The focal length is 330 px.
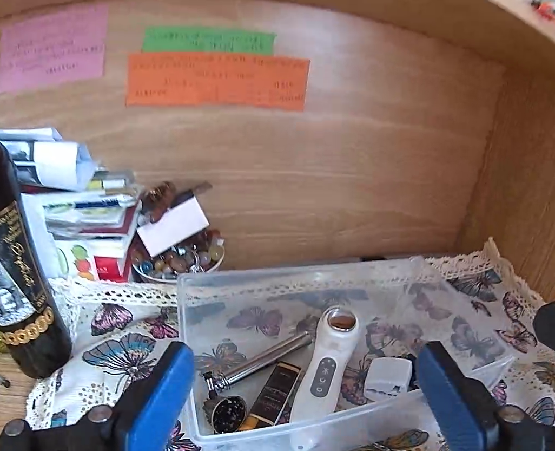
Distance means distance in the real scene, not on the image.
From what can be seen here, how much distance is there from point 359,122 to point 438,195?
7.54 inches

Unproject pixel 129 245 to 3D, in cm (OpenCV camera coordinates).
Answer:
(-16.4, 1.9, 34.3)

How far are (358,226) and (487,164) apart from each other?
24.5 cm

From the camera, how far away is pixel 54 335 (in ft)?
0.80

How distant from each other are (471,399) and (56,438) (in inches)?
4.51

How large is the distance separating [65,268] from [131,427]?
0.880 ft

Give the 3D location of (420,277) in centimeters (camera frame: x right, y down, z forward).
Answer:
(15.6, 5.5, 33.8)

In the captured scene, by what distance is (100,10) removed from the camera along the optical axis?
27.0 cm

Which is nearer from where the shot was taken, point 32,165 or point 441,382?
point 441,382

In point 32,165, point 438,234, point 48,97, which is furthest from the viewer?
point 438,234

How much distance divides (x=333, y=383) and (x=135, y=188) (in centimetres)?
26.5

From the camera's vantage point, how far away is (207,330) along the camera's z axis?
0.32 metres

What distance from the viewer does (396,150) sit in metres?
0.44

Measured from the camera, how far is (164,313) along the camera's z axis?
320mm

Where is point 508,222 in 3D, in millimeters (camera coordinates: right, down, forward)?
(347, -12, 416)

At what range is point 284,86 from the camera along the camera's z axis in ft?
1.21

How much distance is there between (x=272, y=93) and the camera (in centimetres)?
36.9

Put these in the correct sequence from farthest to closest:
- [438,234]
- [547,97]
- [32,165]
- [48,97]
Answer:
[438,234], [547,97], [48,97], [32,165]

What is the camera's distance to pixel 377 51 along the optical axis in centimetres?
36.5

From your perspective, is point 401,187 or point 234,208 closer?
point 234,208

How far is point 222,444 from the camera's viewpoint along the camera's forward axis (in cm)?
14.9

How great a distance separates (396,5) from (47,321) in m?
0.42

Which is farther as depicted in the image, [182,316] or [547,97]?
[547,97]
